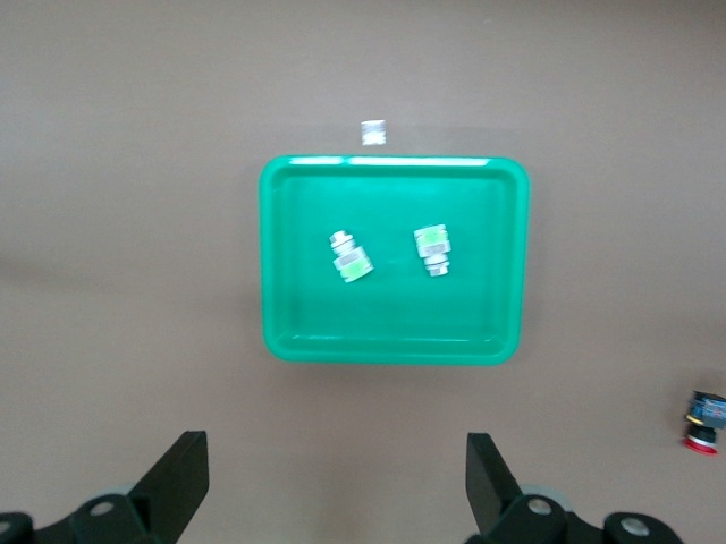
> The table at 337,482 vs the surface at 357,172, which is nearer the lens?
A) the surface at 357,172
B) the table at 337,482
A
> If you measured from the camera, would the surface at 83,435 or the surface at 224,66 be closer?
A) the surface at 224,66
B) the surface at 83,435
A
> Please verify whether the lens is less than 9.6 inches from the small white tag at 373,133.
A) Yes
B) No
B
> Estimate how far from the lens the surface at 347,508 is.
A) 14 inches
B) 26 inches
B
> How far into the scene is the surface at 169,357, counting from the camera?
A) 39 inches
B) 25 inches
B
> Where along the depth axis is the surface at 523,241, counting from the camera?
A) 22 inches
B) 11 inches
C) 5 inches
A
